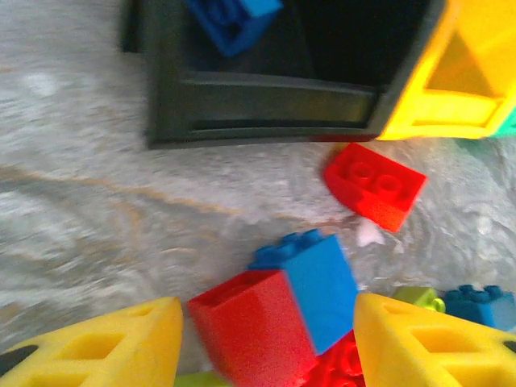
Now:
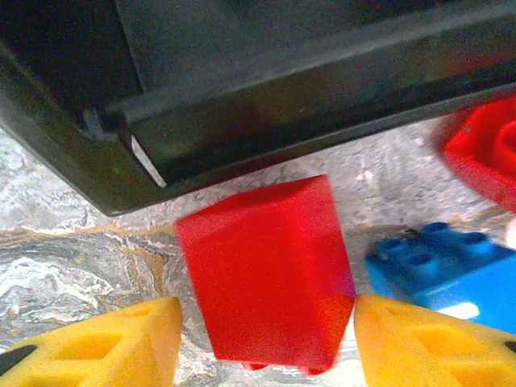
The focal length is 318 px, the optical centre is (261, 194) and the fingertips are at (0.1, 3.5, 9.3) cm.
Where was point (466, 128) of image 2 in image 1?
[337, 162]
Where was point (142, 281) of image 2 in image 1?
[119, 229]
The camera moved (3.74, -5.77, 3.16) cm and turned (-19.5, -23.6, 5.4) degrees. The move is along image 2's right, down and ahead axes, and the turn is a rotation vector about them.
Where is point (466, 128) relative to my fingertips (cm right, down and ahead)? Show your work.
Same point in image 1: (337, 162)
Lens distortion: small
Corrected for the turn = (337, 162) rotated by (19.5, 23.6, -5.4) degrees = (512, 2)
Disparity in y = 2 - 128 = -126 px
Pixels from centre = 2 - 194 = -192 px
Depth = (focal length * move down - pixels from centre * move ahead) / disparity = (318 * (-5.77) - (-192) * 3.16) / (-126) = (-1834.86 - (-606.72)) / (-126) = -1228.14 / (-126) = 9.7 cm
Right of the camera = (x - centre x) * depth / focal length = (466 - 261) * 9.7 / 318 = 6.3 cm
Down from the camera = (y - centre y) * depth / focal length = (128 - 194) * 9.7 / 318 = -2.0 cm
From the fingertips = (right, down, depth) - fingertips = (6.3, -2.0, 9.7) - (0.1, 3.5, 9.3) = (6.2, -5.5, 0.4) cm
Would closing now pinch that exact spot? no
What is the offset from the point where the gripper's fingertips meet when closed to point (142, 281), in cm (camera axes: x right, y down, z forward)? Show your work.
Same point in image 1: (119, 229)
Lens distortion: small
Corrected for the turn = (119, 229) rotated by (19.5, 23.6, -5.4) degrees = (257, 126)
Disparity in y = 126 - 281 = -155 px
Pixels from centre = 126 - 194 = -68 px
Depth = (focal length * move down - pixels from centre * move ahead) / disparity = (318 * (-5.77) - (-68) * 3.16) / (-155) = (-1834.86 - (-214.88)) / (-155) = -1619.98 / (-155) = 10.5 cm
Right of the camera = (x - centre x) * depth / focal length = (142 - 261) * 10.5 / 318 = -3.9 cm
Down from the camera = (y - centre y) * depth / focal length = (281 - 194) * 10.5 / 318 = 2.9 cm
From the fingertips = (right, down, depth) - fingertips = (-3.9, 2.9, 10.5) - (0.1, 3.5, 9.3) = (-4.0, -0.6, 1.2) cm
Would closing now pinch that exact spot? maybe
